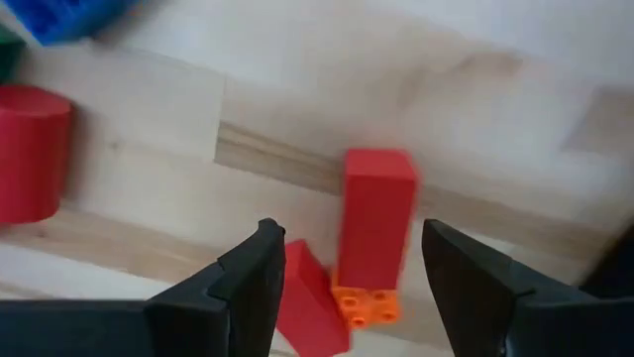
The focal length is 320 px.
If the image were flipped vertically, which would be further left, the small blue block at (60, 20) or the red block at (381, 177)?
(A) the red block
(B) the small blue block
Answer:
B
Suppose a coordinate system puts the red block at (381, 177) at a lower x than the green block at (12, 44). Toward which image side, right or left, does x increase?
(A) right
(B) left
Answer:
B
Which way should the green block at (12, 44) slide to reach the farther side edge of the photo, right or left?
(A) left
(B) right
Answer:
B
